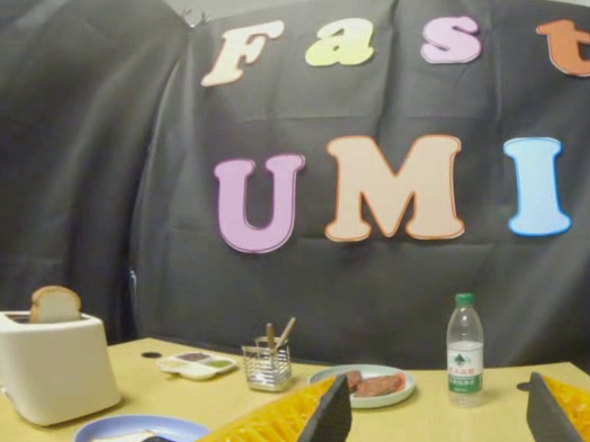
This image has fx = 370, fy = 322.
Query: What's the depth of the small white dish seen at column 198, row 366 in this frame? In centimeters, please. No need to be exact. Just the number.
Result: 80
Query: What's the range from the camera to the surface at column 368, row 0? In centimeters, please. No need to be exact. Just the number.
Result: 117
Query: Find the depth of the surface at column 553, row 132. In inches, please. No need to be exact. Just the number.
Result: 33
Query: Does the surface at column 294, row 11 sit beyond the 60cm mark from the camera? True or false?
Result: true
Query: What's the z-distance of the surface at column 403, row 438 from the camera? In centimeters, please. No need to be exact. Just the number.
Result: 44
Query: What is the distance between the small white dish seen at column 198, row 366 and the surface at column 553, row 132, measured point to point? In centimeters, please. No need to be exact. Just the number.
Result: 119
